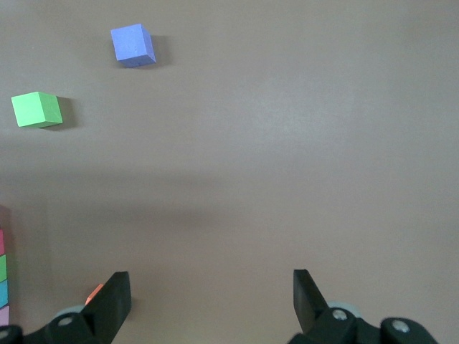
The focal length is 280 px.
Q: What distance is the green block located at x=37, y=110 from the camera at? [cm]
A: Around 55.2 centimeters.
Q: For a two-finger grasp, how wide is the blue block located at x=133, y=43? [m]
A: Around 0.075 meters.
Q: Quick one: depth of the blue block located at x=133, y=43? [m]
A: Around 0.546 meters.
